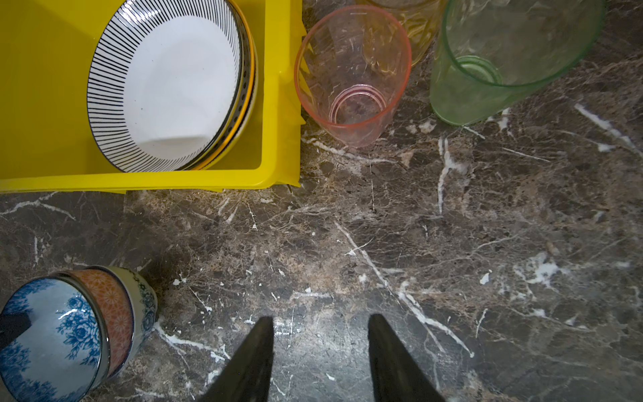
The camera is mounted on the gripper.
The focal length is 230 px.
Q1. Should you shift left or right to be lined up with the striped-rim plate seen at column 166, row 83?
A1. left

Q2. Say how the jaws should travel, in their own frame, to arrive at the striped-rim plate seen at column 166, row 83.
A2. left by 18.7cm; up by 8.2cm; forward by 24.9cm

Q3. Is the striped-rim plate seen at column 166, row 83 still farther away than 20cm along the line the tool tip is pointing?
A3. yes

